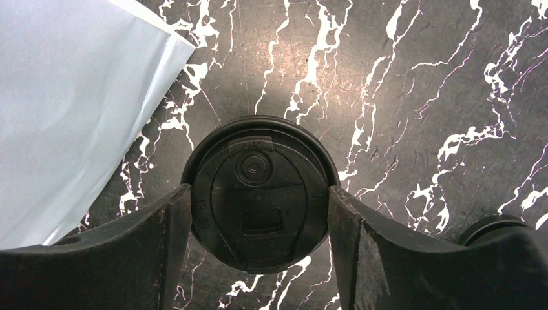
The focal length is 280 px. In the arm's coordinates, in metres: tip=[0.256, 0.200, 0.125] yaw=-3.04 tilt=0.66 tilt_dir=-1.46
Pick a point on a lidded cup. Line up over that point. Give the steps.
Lidded cup: pixel (260, 213)
Spot straight below the gripper: (259, 190)
Gap right in the image ~ 0.000 m
Gap up in the image ~ -0.009 m
Image right, in the arm's axes = (cos(yaw), sin(yaw)) = (cos(-3.04), sin(-3.04)) = (-0.995, -0.101)
Image up, in the arm's axes = (-sin(yaw), cos(yaw)) = (0.101, -0.995)
Move = gap right * image right + gap up * image up = 0.000 * (-0.995, -0.101) + (-0.009) * (0.101, -0.995) = (-0.001, 0.009) m
New position = tip + move = (0.256, 0.200) + (-0.001, 0.009) = (0.255, 0.209) m
Distance to move = sqrt((-0.001)**2 + 0.009**2) = 0.009 m
Lined up before the move (within 0.02 m)? 0.009 < 0.02, so yes
